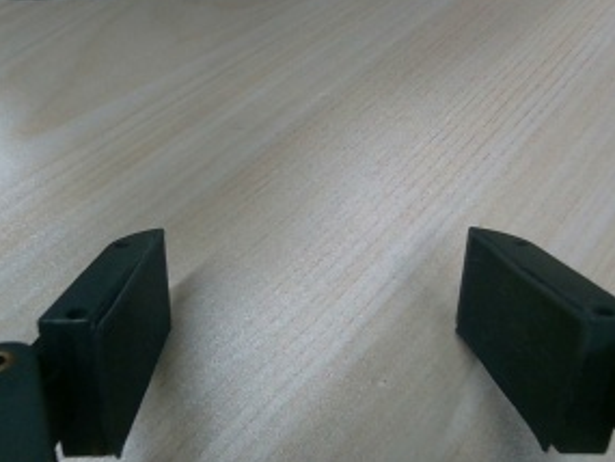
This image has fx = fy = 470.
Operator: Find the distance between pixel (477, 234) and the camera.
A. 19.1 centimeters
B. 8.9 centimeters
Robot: B
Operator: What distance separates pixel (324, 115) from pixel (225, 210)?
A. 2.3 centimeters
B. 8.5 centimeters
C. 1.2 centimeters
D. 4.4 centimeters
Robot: D
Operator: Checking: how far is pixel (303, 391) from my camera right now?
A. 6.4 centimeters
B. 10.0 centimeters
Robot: B
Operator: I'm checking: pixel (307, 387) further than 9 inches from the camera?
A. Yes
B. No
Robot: B
